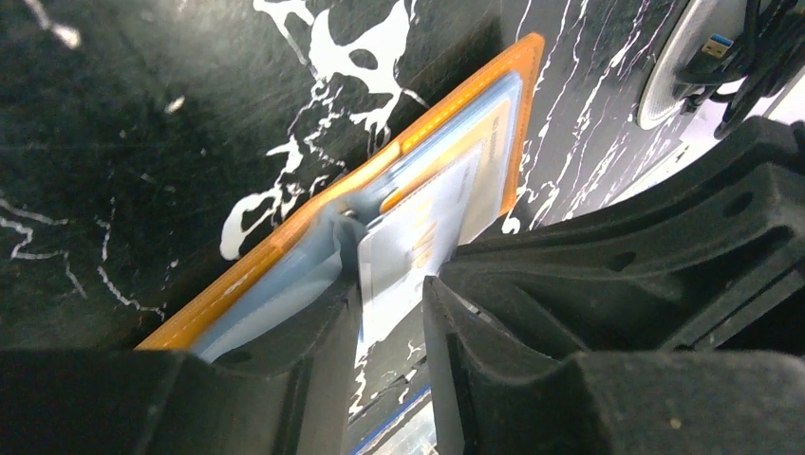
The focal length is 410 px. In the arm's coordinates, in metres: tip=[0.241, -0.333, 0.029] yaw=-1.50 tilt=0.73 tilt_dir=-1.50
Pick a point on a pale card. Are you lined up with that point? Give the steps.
Pale card: pixel (419, 243)
Where the gripper would land if it went straight down: (386, 278)
Error right in the image ≈ 0.015 m
Error up in the image ≈ 0.009 m
Image right, in the arm's axes = (cos(yaw), sin(yaw)) = (cos(-1.50), sin(-1.50)) = (0.071, -0.997)
Image up, in the arm's axes = (-sin(yaw), cos(yaw)) = (0.997, 0.071)
Move = error right * image right + error up * image up = 0.015 * (0.071, -0.997) + 0.009 * (0.997, 0.071) = (0.010, -0.014) m
New position = tip + move = (0.241, -0.333) + (0.010, -0.014) = (0.251, -0.347) m
Length of the move = sqrt(0.010^2 + (-0.014)^2) = 0.017 m
Lined up (within 0.02 m)? 0.017 < 0.02, so yes
